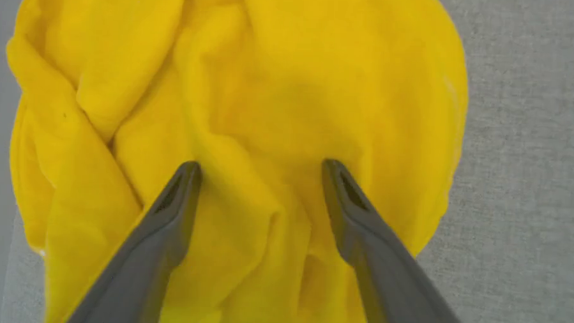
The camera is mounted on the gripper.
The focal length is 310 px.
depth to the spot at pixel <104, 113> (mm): 117
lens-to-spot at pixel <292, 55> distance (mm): 111
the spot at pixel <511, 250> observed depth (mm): 136
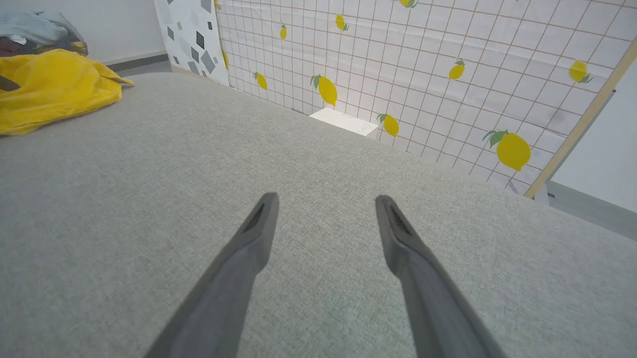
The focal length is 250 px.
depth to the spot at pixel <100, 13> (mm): 1308
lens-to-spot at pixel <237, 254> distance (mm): 77
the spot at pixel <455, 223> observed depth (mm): 192
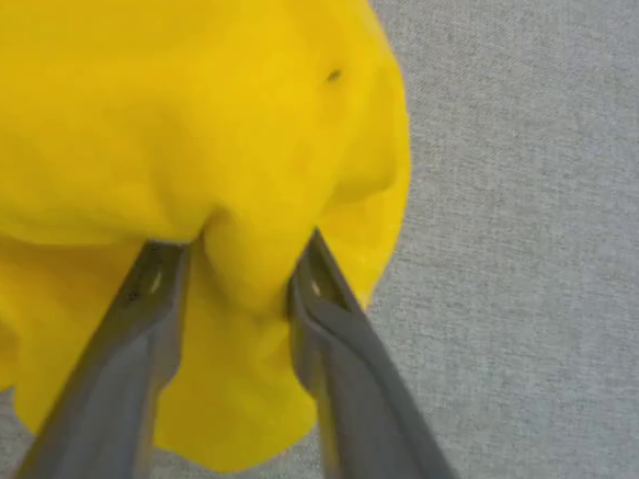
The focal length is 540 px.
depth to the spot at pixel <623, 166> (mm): 207
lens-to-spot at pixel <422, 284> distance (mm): 165
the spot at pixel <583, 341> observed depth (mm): 187
